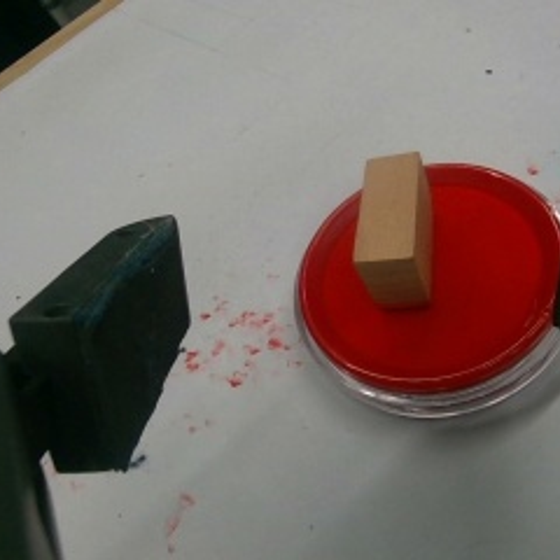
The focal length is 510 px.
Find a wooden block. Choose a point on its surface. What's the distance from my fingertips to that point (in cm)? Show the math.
Where the fingertips would meet: pixel (368, 258), depth: about 10.8 cm
Wooden block: pixel (393, 229), depth: about 12.3 cm
Forward = object depth - fingertip depth = 12.3 - 10.8 = 1.5 cm
Right of the fingertips: about 0.7 cm
Down from the fingertips: about -0.8 cm
Straight-line distance = sqrt(forward^2 + right^2 + down^2) = sqrt(1.5^2 + 0.7^2 + (-0.8)^2) = 1.8 cm
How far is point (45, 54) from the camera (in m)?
0.420
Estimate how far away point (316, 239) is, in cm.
16.0
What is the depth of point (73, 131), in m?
0.288
